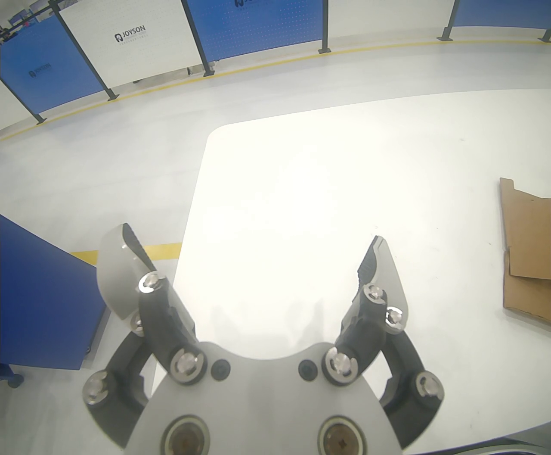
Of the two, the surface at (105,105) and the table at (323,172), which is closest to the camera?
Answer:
The table at (323,172).
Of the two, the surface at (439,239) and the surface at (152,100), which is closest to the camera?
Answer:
The surface at (439,239).
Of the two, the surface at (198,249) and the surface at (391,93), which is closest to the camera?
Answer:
The surface at (198,249).
